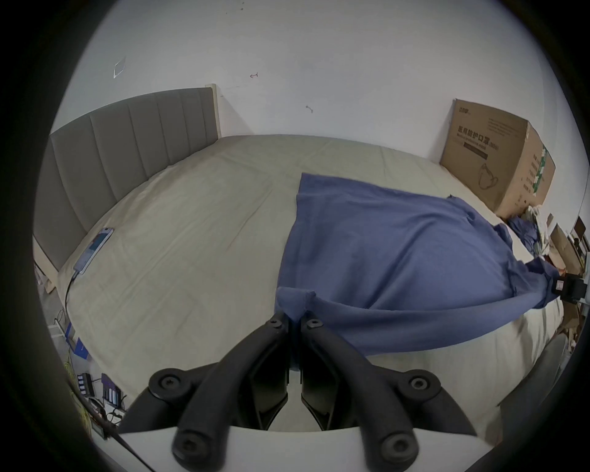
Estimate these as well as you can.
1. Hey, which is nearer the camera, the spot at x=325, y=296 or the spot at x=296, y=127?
The spot at x=325, y=296.
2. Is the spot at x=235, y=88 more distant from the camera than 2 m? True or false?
False
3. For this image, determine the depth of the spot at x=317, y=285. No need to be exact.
It's about 0.20 m away.
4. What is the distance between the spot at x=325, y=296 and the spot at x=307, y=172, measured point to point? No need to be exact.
That's roughly 0.38 m.
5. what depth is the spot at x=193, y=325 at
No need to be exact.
Depth: 0.16 m.
